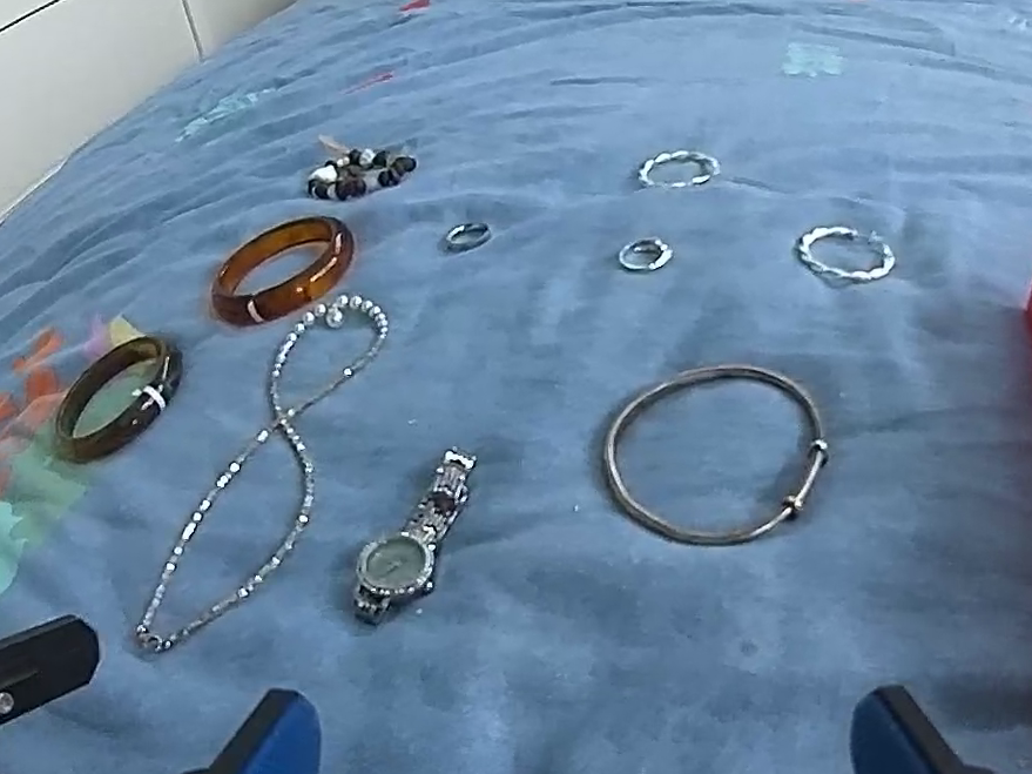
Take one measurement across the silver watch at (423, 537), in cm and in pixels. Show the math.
True size ≈ 5.2 cm
Opposite edges: (356, 615), (467, 487)
Size in pixels = sqrt((467 - 356)^2 + (615 - 487)^2) = 169 px
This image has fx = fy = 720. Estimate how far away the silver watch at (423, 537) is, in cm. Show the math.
Depth = focal length * true size / size in pixels = 720 * 5.2 / 169 = 22.2 cm
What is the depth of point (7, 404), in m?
0.307
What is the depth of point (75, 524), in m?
0.238
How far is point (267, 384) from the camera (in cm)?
27.2
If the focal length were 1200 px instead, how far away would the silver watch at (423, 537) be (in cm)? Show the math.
Depth = focal length * true size / size in pixels = 1200 * 5.2 / 169 = 36.9 cm
